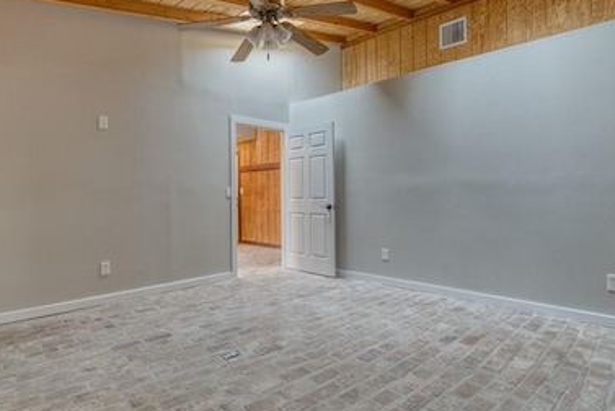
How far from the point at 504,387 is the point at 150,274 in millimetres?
3414

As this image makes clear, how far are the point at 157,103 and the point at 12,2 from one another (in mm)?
1553

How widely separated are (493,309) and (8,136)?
15.3ft

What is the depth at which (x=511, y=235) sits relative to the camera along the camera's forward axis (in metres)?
3.97

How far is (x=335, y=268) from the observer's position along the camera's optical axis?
5359 millimetres

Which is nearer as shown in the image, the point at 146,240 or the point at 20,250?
the point at 20,250

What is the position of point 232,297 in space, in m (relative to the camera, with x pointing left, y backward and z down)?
(0.81, -4.29, 0.96)

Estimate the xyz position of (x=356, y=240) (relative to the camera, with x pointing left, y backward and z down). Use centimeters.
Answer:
(-59, -524, 43)

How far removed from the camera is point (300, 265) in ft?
18.8

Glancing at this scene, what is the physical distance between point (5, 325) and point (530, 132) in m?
4.93

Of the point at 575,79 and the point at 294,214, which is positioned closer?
the point at 575,79

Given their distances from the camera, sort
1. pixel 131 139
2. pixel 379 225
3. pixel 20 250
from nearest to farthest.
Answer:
pixel 20 250 → pixel 131 139 → pixel 379 225

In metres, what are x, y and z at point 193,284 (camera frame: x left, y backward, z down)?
(1.34, -4.69, 0.91)

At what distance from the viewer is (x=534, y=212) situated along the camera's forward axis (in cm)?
382

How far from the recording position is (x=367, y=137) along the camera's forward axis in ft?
16.7

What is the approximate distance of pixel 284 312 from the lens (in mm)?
3815

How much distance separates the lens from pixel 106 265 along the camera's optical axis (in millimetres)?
4041

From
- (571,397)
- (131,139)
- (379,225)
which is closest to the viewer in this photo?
(571,397)

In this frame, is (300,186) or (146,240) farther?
(300,186)

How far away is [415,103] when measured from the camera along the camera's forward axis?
4.64 metres

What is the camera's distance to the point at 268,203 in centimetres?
829

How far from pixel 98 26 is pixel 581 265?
16.3 ft

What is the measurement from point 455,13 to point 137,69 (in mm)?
3755
